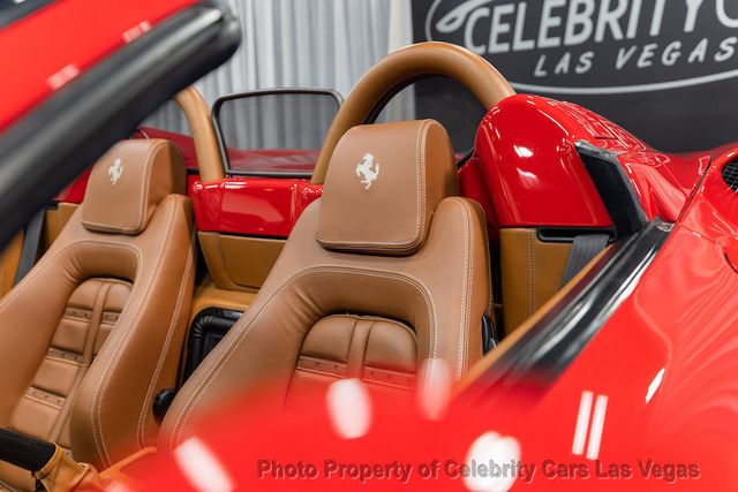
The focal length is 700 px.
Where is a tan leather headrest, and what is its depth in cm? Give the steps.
Position in the image: (385, 187)
Opposite edges: (331, 249), (439, 123)
Apparent span = sqrt((439 - 331)^2 + (249 - 123)^2) = 166 px
Physical span ≈ 30.6 cm
Distance = focal length * physical span / apparent span = 700 * 30.6 / 166 = 129.0 cm
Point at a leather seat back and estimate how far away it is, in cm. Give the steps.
Position in the image: (360, 284)
Opposite edges: (173, 447), (454, 168)
Apparent span = sqrt((454 - 173)^2 + (447 - 168)^2) = 396 px
Physical span ≈ 73.0 cm
Distance = focal length * physical span / apparent span = 700 * 73.0 / 396 = 129.0 cm
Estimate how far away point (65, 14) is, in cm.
62.1
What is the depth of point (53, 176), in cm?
58.7
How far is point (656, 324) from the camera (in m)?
0.80
